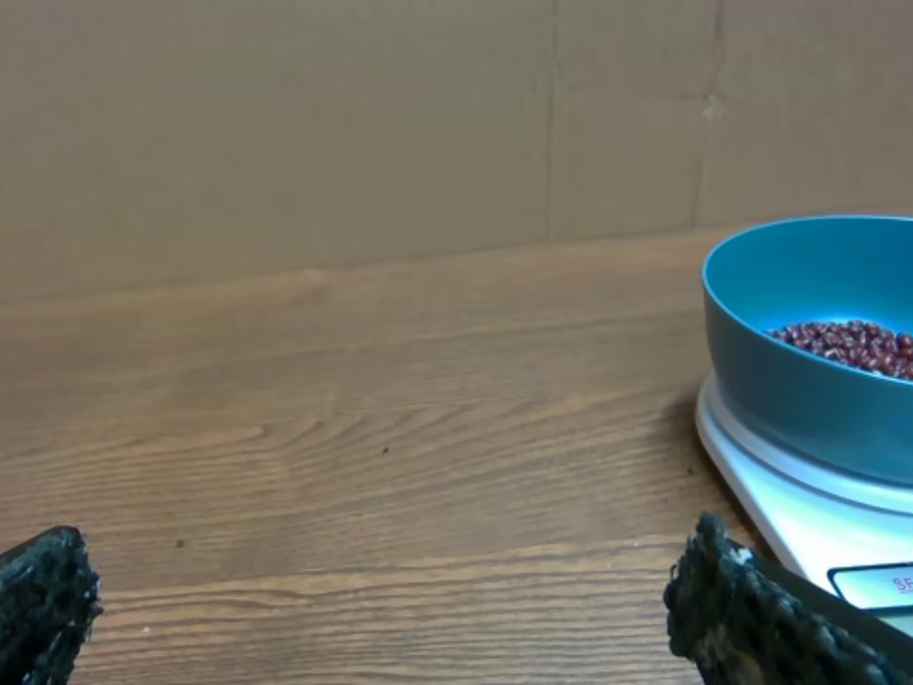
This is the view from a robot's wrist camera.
The bowl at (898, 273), the scale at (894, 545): which is nearer to the fingertips? -> The scale.
